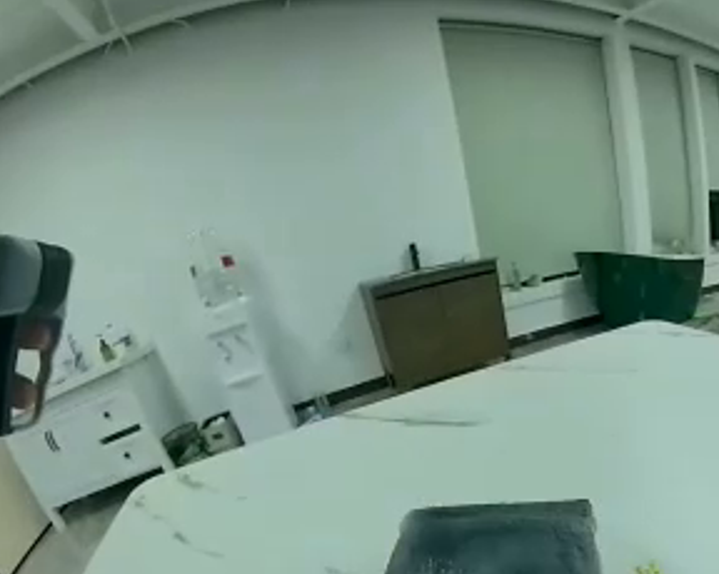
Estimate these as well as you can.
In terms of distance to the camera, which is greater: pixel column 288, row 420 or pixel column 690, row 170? pixel column 690, row 170
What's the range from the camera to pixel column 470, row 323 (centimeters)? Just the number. 223
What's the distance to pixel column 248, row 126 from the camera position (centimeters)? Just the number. 259
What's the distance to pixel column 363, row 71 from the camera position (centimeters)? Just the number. 263
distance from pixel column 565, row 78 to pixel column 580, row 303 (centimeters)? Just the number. 195
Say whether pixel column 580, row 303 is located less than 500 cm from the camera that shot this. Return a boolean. True
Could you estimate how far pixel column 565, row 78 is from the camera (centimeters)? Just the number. 288
